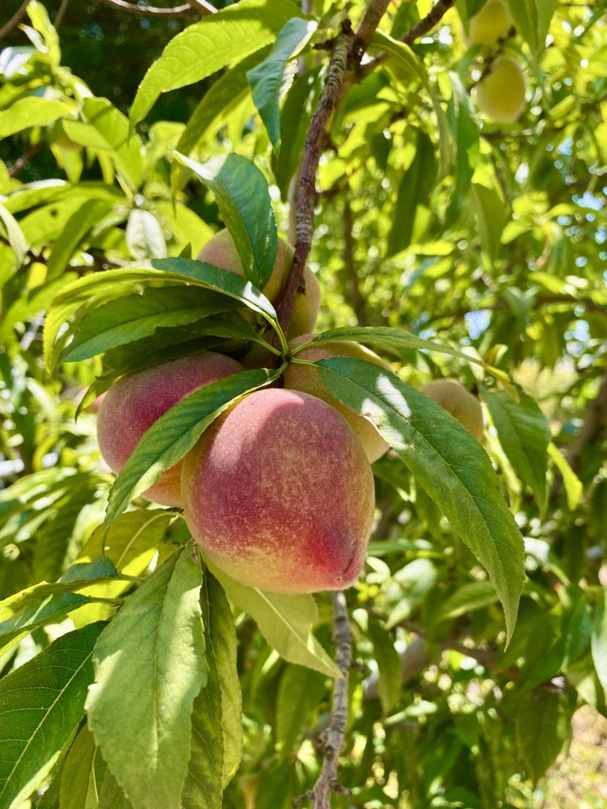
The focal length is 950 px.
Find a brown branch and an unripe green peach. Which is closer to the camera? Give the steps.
Brown branch: pixel (312, 168), depth ≈ 39.9 cm
Unripe green peach: pixel (280, 494), depth ≈ 31.2 cm
Compare the depths: 31.2 < 39.9
Closer to the camera: unripe green peach
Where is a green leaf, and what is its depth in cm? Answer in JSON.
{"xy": [440, 467], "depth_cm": 30.3}
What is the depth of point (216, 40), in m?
0.440
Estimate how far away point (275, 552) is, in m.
0.314
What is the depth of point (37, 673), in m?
0.316
